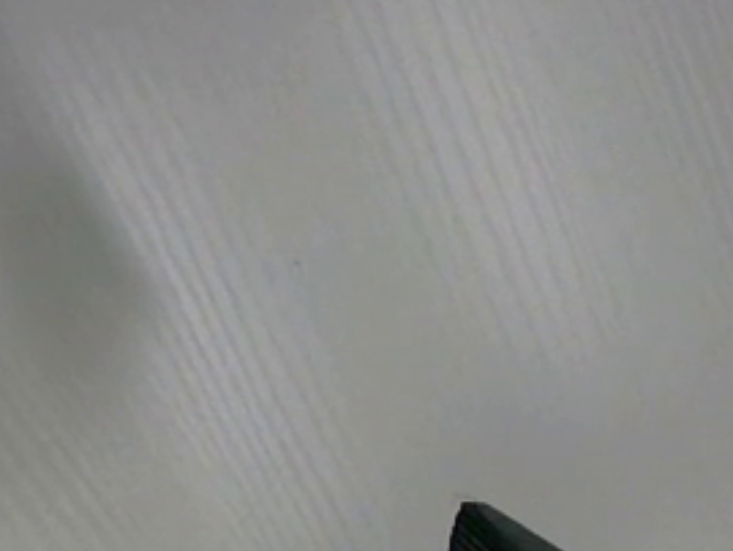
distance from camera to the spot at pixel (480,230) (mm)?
265 mm
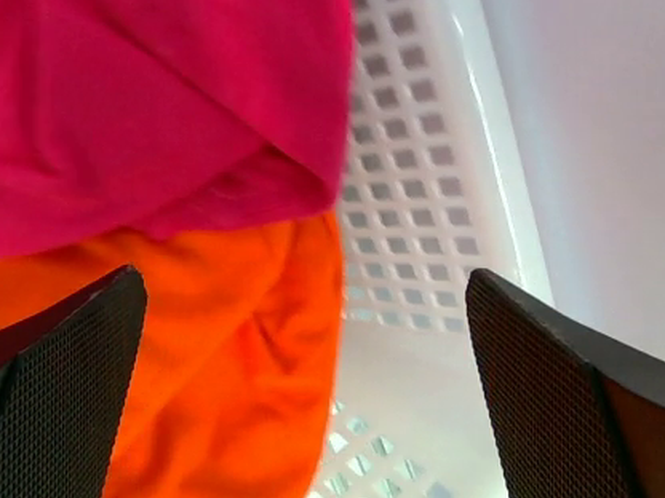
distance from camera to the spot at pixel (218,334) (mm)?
195 mm
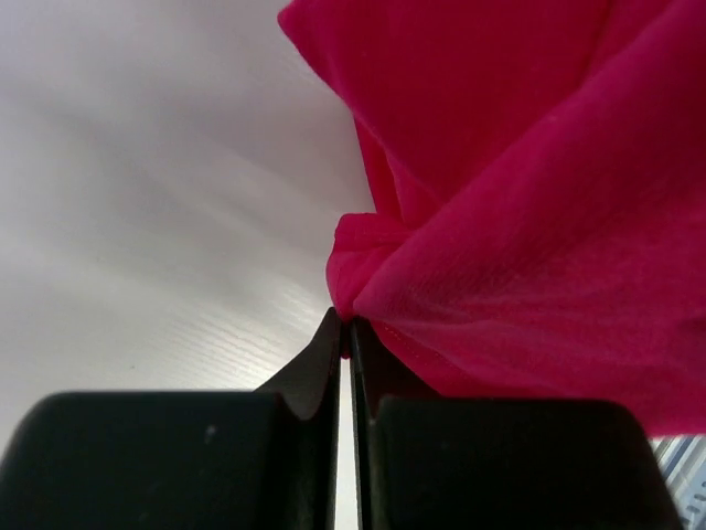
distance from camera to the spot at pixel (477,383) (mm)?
169 mm
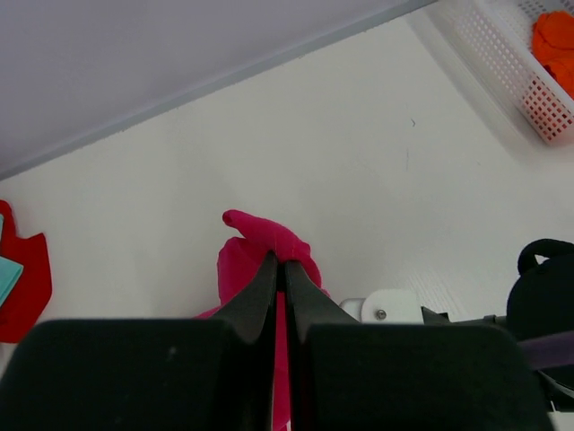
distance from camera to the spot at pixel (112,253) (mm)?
518 mm
